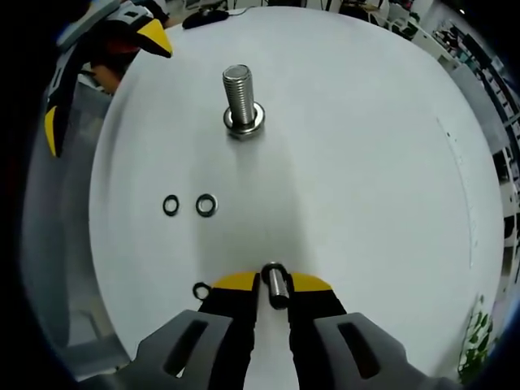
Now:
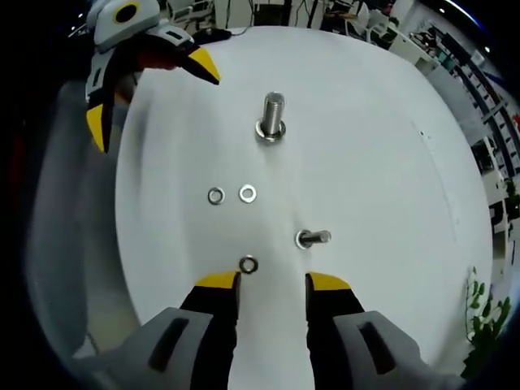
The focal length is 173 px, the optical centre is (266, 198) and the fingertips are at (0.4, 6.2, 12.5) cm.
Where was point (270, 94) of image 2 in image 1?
[229, 68]
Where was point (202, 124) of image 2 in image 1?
[171, 116]
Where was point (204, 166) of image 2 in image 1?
[164, 167]
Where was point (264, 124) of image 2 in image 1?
[233, 112]
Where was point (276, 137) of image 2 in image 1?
[252, 129]
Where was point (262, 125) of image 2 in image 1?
[232, 113]
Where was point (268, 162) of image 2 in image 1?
[240, 164]
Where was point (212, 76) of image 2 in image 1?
[163, 50]
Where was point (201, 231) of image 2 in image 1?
[154, 245]
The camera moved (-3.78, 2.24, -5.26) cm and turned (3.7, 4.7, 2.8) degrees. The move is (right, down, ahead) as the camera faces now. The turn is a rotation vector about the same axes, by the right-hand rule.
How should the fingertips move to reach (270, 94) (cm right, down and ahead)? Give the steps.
Same point in image 1: (229, 68)
Lens distortion: too large to triangulate
Estimated depth ≈ 14.2 cm
Right of the camera ≈ 0.4 cm
Down from the camera ≈ -9.9 cm
From the fingertips = (right, down, depth) − fingertips = (0.4, -9.9, 14.2) − (0.4, 6.2, 12.5) = (0.0, -16.1, 1.7) cm
If I closed now, would that point be between the fingertips? no
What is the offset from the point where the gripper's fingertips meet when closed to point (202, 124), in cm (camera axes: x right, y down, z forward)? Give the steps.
Same point in image 1: (171, 116)
Lens distortion: too large to triangulate
Estimated depth ≈ 20.4 cm
Right of the camera ≈ -8.4 cm
Down from the camera ≈ -9.9 cm
From the fingertips = (right, down, depth) − fingertips = (-8.4, -9.9, 20.4) − (0.4, 6.2, 12.5) = (-8.8, -16.1, 7.9) cm
If I closed now, would that point be between the fingertips? no
